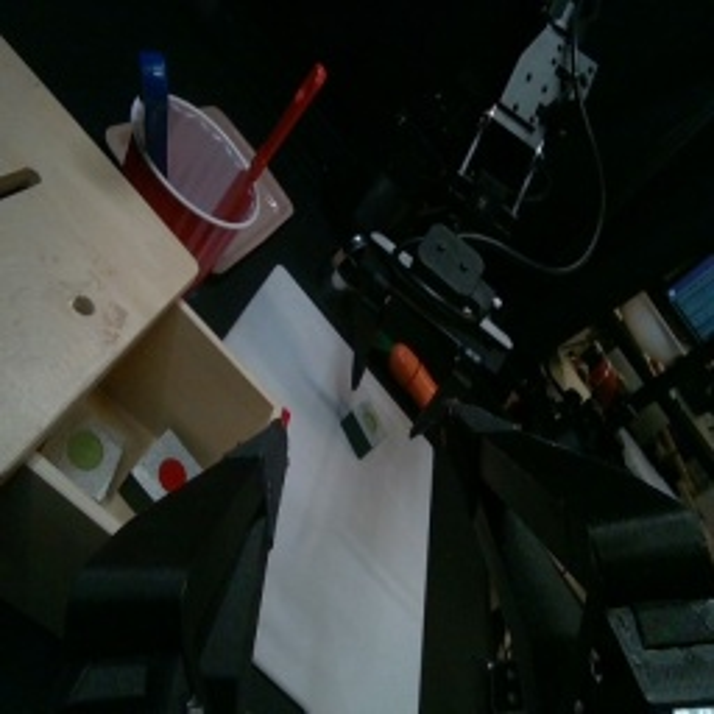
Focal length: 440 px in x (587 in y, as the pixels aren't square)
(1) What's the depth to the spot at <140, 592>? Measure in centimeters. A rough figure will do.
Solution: 7 cm
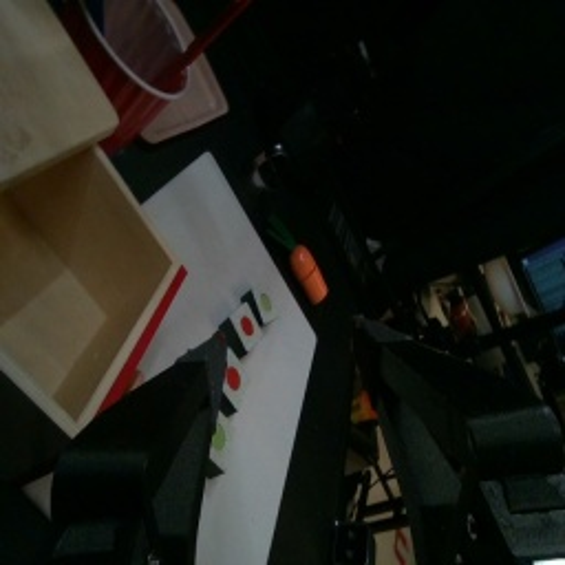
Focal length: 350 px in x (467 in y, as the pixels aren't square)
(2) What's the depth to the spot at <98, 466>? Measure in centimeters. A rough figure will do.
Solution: 7 cm
